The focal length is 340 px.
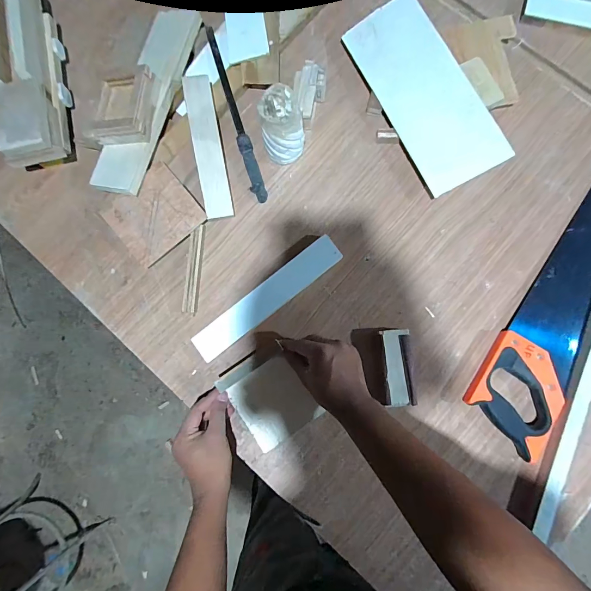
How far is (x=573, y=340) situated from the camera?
0.490 m

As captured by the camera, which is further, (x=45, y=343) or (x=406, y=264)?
(x=45, y=343)

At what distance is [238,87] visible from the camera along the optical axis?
0.561m

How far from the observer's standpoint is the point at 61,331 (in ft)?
4.249

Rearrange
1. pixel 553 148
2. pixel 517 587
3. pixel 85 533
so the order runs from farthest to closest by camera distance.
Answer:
pixel 85 533 → pixel 553 148 → pixel 517 587

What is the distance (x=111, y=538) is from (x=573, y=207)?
1.639m

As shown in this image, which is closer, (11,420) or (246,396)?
(246,396)

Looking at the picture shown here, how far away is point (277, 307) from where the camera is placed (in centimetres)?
52.3

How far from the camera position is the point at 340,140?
1.822 feet

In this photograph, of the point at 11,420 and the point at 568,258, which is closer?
the point at 568,258

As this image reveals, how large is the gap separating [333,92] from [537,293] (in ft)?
1.484

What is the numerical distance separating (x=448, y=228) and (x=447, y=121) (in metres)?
0.157

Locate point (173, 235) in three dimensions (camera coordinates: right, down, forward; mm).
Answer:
(-187, -93, 521)

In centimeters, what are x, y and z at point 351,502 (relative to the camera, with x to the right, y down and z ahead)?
(8.0, 29.8, 48.8)

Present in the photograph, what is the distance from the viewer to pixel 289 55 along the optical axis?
573 millimetres

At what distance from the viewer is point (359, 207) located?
1.760ft

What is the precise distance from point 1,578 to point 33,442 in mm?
442

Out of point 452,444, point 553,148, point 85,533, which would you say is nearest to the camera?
point 452,444

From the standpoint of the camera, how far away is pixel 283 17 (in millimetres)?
556

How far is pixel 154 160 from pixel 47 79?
216mm

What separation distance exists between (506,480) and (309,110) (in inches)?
23.97

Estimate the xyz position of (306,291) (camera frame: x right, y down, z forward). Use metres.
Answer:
(0.016, -0.006, 0.525)

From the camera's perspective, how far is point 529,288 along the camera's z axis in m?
0.506
